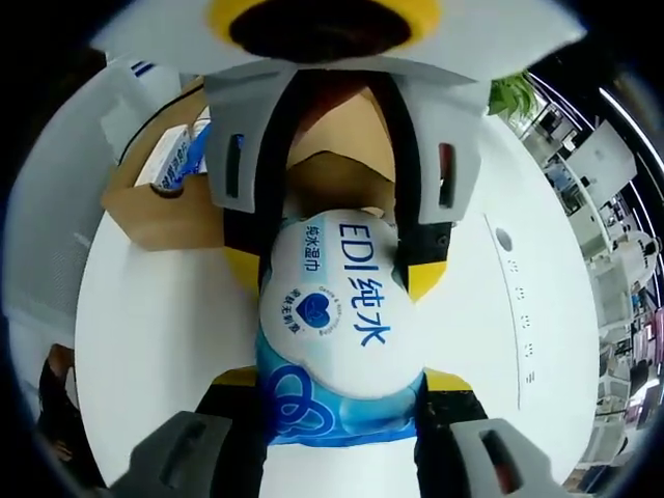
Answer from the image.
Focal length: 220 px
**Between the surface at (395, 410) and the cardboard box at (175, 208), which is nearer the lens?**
The surface at (395, 410)

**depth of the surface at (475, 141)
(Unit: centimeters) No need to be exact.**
About 6 cm

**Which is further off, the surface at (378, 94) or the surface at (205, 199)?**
The surface at (205, 199)

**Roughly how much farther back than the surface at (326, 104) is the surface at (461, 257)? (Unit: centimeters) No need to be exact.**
About 15 cm

